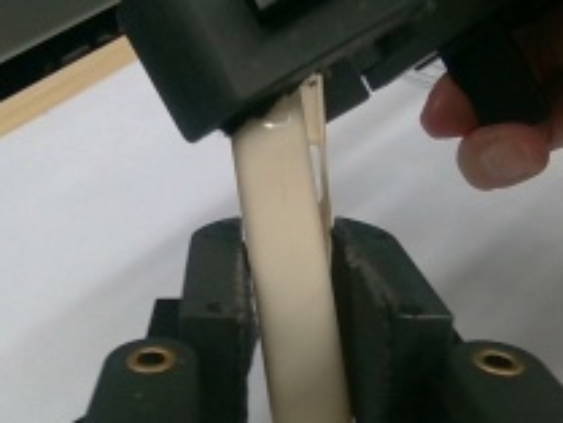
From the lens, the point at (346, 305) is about 0.089 metres away.
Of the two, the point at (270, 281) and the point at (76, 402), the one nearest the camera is the point at (270, 281).
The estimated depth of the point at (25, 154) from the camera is 0.355 metres.
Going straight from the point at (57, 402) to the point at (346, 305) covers 0.175 metres.
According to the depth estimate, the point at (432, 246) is 0.248 metres from the camera.
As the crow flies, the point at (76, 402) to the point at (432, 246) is 0.156 metres.
